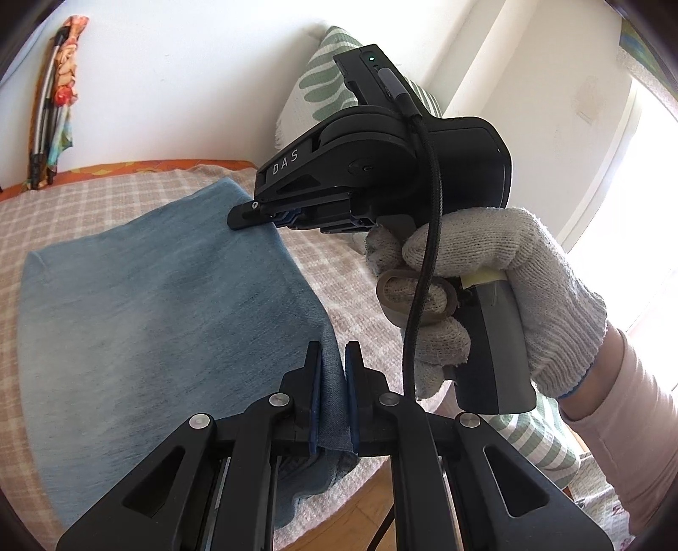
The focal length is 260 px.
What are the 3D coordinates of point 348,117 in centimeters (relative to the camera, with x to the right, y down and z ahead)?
(0.4, -6.0, 8.3)

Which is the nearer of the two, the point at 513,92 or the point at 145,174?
the point at 145,174

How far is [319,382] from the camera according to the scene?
0.090 m

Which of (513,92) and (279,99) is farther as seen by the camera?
(513,92)

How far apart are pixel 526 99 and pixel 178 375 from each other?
5.107 ft

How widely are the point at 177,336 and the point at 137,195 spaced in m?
0.318

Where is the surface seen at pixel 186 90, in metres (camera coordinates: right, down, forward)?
(-0.319, -0.404, 0.376)

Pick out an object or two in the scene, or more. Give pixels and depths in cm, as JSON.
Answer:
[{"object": "checked beige blanket", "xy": [127, 187], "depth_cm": 31.1}]

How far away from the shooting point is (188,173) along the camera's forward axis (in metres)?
0.427

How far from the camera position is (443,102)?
81.3cm

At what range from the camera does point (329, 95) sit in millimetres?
472

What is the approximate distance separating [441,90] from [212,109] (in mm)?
882

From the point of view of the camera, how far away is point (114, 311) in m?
0.136

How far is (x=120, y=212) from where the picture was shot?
26.4cm

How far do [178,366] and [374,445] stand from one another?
0.123m

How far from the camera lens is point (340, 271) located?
382 millimetres

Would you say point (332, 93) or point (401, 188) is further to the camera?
point (332, 93)

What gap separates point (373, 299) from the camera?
1.189 ft
